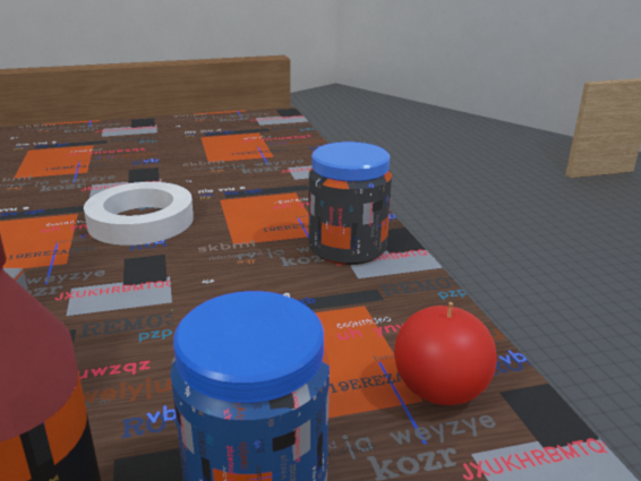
camera depth of the spot at pixel 331,371 = 44 centimetres.
camera depth of the jar at 349,203 = 54 centimetres.
camera depth of the bottle at 1,409 = 22 centimetres.
camera depth of the spot at pixel 86,91 = 151 centimetres.
camera depth of the spot at pixel 19,478 = 24 centimetres.
